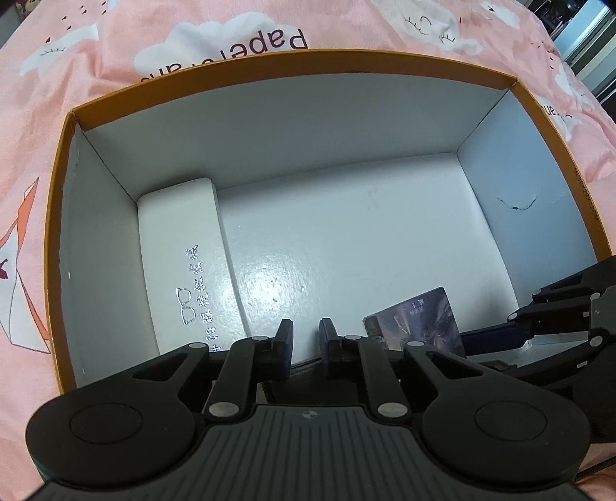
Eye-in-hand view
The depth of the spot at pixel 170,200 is 0.161 m.
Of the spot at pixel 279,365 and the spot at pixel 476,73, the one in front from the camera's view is the spot at pixel 279,365.
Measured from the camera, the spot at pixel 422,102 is 0.166 m away.
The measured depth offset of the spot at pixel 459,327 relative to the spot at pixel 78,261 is 0.112 m.
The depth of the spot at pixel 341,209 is 0.209 m.
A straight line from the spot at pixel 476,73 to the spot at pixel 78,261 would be 0.250 m long.
